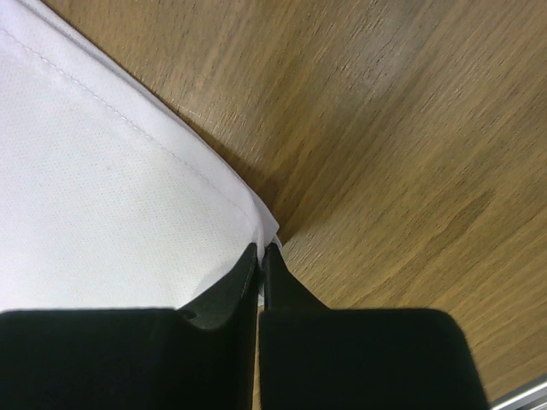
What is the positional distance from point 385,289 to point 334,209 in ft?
0.18

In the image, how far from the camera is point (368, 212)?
0.14 meters

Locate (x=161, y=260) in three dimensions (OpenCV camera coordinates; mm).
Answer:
(-54, 25, 157)

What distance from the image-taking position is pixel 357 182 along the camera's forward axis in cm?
13.3

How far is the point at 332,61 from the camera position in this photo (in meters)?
0.11

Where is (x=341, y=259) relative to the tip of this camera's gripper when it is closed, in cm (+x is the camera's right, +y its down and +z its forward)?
(3.6, 0.4, 0.5)

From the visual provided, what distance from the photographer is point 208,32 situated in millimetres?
107

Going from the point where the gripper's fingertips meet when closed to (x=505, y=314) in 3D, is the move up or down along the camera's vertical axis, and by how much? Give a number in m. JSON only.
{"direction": "down", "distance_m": 0.035}

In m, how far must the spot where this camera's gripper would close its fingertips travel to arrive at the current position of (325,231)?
0.03

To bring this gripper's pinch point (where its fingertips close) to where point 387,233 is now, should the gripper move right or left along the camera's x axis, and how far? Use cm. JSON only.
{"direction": "right", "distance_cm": 5.4}

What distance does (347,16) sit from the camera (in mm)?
103

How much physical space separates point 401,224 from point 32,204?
0.16m

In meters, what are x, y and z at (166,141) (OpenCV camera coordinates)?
(-0.042, -0.025, 0.127)

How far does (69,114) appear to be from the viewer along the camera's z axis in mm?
123

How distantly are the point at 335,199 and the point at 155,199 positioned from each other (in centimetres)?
7.4

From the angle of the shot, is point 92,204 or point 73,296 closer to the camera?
point 92,204

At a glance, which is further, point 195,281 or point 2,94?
point 195,281

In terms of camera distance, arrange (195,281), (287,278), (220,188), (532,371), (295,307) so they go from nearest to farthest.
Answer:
(295,307), (287,278), (220,188), (195,281), (532,371)

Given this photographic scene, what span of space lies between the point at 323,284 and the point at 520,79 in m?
0.11

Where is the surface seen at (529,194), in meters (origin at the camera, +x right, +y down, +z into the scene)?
(0.101, -0.005, 0.132)

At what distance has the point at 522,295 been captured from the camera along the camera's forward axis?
0.526 ft

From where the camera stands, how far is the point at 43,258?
0.16 meters

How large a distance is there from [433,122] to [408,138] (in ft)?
0.03

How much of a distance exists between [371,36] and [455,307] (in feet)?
0.44

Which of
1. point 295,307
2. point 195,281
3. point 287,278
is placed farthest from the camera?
point 195,281

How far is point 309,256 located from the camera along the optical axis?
0.505ft

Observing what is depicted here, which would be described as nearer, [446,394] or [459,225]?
[446,394]
